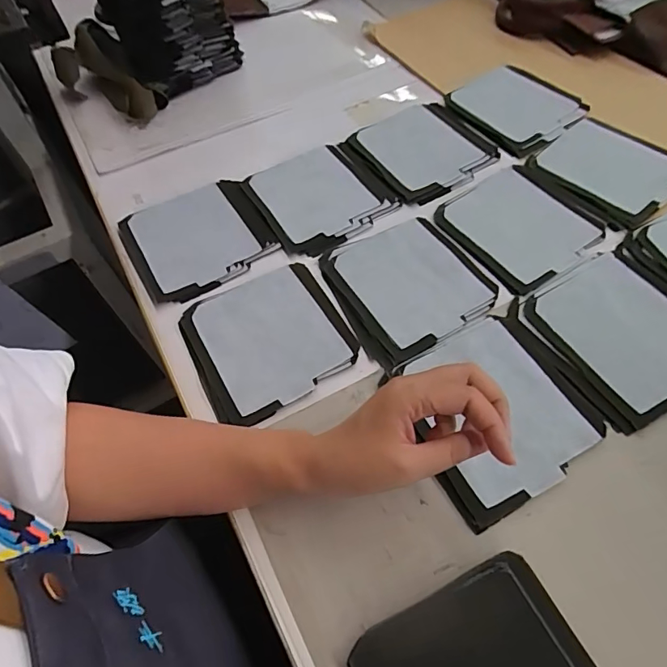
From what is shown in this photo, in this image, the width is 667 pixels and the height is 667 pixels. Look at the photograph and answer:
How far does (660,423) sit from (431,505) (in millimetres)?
189

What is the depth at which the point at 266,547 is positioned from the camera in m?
0.33

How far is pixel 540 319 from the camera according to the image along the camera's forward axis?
0.42m

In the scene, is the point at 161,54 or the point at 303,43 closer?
the point at 161,54

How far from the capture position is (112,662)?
0.21 meters

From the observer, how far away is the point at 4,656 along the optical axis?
0.571ft

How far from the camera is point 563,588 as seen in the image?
0.31 metres

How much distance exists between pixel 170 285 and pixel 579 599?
1.372 feet

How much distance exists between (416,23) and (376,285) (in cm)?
52.0

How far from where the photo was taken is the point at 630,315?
1.356 ft

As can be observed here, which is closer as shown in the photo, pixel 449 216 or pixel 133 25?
pixel 449 216

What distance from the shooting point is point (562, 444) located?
1.158 feet

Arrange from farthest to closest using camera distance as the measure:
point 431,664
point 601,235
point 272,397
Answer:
point 601,235
point 272,397
point 431,664

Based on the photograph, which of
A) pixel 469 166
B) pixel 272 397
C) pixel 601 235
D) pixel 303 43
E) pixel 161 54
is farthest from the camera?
pixel 303 43

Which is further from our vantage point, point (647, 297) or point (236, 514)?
point (647, 297)

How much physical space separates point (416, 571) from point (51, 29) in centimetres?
71.8

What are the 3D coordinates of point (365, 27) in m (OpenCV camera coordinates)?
(0.048, -0.454, 0.692)

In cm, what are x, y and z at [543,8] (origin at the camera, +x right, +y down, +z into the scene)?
(30.1, -46.6, 66.8)

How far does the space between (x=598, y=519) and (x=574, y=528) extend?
0.02 m

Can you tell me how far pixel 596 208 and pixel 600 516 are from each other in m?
0.31

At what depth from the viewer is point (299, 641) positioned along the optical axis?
0.30 m

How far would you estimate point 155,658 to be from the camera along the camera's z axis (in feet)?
0.75

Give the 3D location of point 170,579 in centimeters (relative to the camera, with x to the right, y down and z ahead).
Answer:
(-10.1, 15.3, 28.9)
